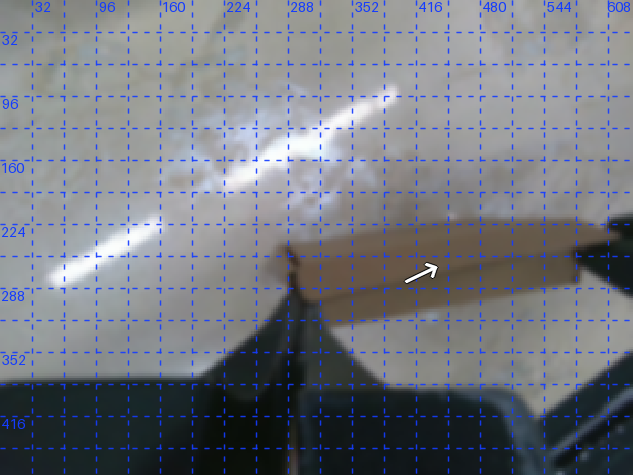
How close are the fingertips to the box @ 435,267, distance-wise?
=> 5.3 cm.
